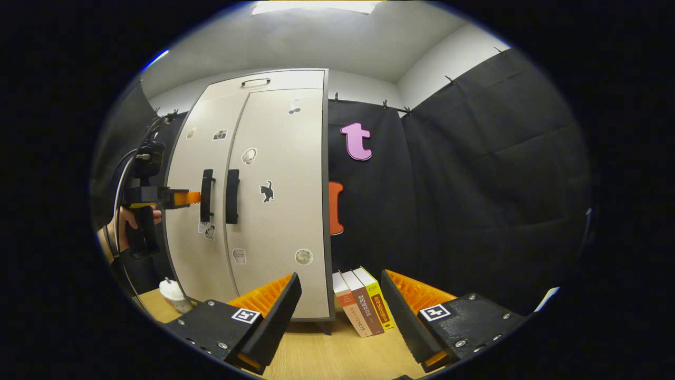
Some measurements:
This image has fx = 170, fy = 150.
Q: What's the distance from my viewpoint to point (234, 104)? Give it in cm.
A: About 41.9 centimetres.
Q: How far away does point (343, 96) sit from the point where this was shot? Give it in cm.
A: About 158.0 centimetres.
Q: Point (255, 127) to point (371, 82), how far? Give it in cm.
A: About 203.7 centimetres.
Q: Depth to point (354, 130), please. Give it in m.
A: About 1.009 metres.
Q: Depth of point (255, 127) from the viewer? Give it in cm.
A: About 41.6 centimetres.
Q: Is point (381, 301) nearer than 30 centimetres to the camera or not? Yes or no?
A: No.
